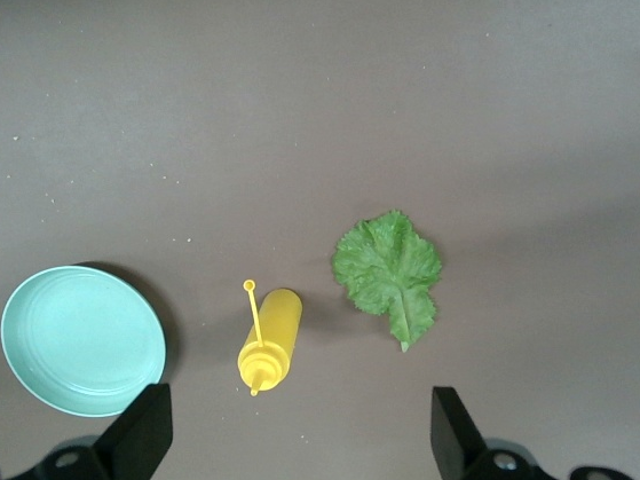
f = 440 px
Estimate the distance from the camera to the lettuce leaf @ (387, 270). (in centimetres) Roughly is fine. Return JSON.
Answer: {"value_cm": 51}
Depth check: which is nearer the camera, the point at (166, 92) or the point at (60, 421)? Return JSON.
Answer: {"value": "point at (166, 92)"}
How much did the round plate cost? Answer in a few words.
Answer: Can't tell from the photo.
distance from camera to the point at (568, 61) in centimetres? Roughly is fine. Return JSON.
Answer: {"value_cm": 46}
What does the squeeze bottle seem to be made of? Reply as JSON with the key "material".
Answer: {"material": "plastic"}
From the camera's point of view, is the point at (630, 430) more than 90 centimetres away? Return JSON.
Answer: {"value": false}
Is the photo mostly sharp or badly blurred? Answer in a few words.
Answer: Mostly sharp.
